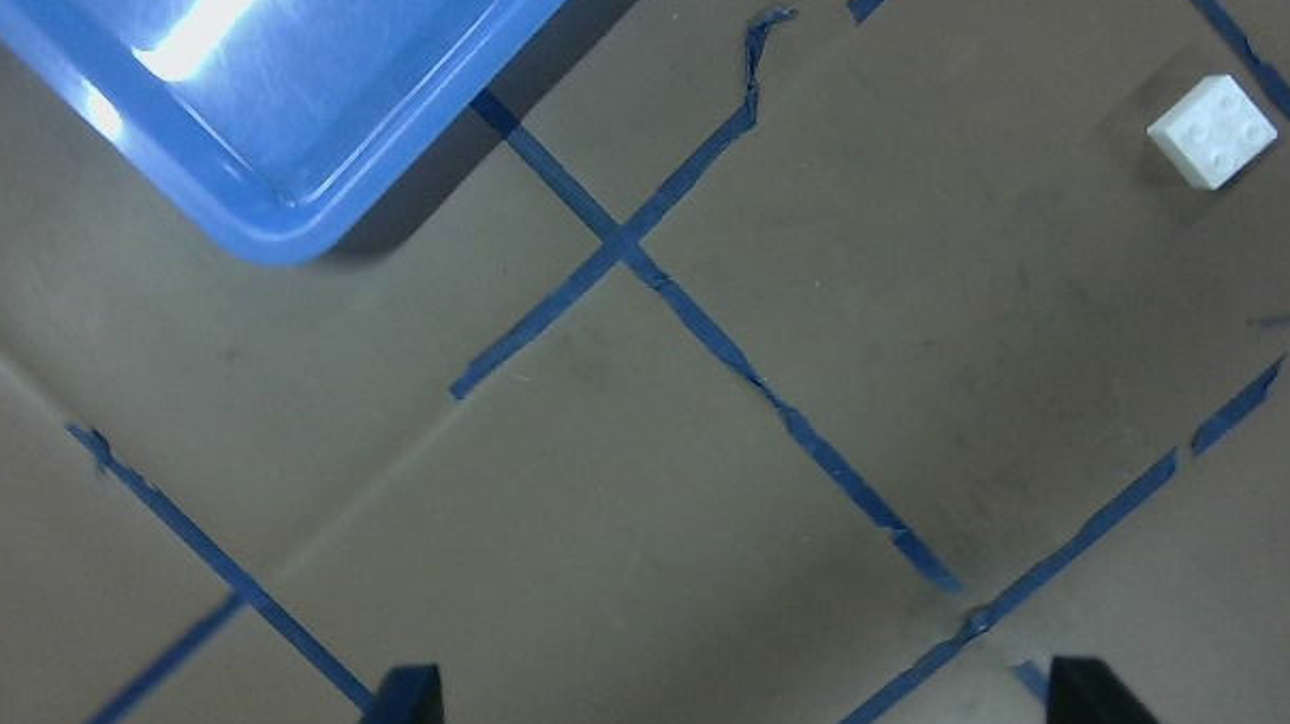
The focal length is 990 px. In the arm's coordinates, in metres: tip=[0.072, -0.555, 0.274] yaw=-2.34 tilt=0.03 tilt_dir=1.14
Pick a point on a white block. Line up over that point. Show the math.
White block: pixel (1214, 129)
Where the gripper would land: (714, 381)
Offset right in the picture ≈ 0.197 m
Offset up in the picture ≈ 0.101 m
Picture right, in the arm's axes = (cos(yaw), sin(yaw)) = (cos(-2.34), sin(-2.34)) = (-0.696, -0.718)
Picture up, in the arm's axes = (-sin(yaw), cos(yaw)) = (0.718, -0.696)
Move = offset right × picture right + offset up × picture up = 0.197 × (-0.696, -0.718) + 0.101 × (0.718, -0.696) = (-0.065, -0.212) m
Goal = tip + move = (0.072, -0.555) + (-0.065, -0.212) = (0.007, -0.767) m
Length of the move = √((-0.065)² + (-0.212)²) = 0.222 m
Lined up to begin with (within 0.02 m)? 0.222 ≥ 0.02, so no
